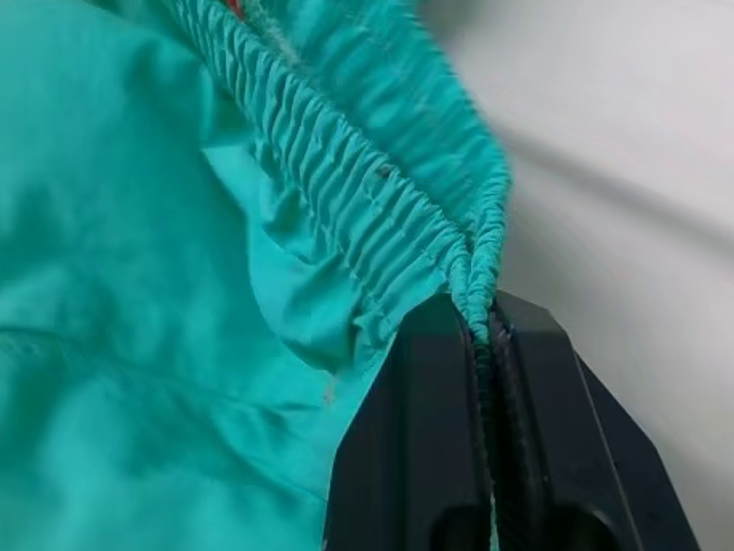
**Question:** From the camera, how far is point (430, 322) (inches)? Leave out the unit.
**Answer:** 3

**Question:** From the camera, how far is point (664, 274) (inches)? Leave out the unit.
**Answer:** 7

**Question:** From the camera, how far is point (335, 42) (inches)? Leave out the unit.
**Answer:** 5

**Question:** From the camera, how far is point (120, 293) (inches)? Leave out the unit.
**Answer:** 7

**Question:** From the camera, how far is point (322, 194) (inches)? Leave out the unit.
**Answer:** 5

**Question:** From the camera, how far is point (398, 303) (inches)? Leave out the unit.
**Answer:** 4

